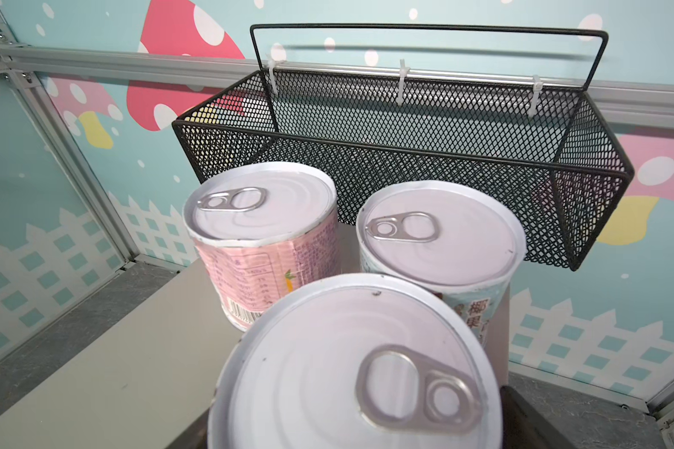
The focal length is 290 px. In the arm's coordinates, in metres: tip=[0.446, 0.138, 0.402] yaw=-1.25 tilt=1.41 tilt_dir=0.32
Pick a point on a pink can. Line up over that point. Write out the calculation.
Pink can: pixel (262, 211)
Spot straight below the gripper: (367, 407)
Error right in the image: about -0.053 m
Error up in the image: about 0.076 m
Image right, in the arm's axes = (cos(yaw), sin(yaw)) = (cos(-1.25), sin(-1.25)) = (0.315, -0.949)
Image up, in the arm's axes = (-sin(yaw), cos(yaw)) = (0.949, 0.315)
Move = error right * image right + error up * image up = -0.053 * (0.315, -0.949) + 0.076 * (0.949, 0.315) = (0.055, 0.074) m
Target = tip + move = (0.446, 0.138) + (0.055, 0.074) = (0.501, 0.212) m
Length of the move = sqrt(0.055^2 + 0.074^2) = 0.092 m
Already lined up (within 0.02 m)? 0.092 >= 0.02, so no
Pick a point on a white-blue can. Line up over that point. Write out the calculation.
White-blue can: pixel (438, 237)
Spot straight below the gripper: (367, 407)
Error right in the image: about 0.031 m
Error up in the image: about 0.057 m
Image right, in the arm's axes = (cos(yaw), sin(yaw)) = (cos(-1.25), sin(-1.25)) = (0.315, -0.949)
Image up, in the arm's axes = (-sin(yaw), cos(yaw)) = (0.949, 0.315)
Move = error right * image right + error up * image up = 0.031 * (0.315, -0.949) + 0.057 * (0.949, 0.315) = (0.064, -0.011) m
Target = tip + move = (0.446, 0.138) + (0.064, -0.011) = (0.510, 0.127) m
Length of the move = sqrt(0.064^2 + (-0.011)^2) = 0.065 m
Already lined up (within 0.02 m)? 0.065 >= 0.02, so no
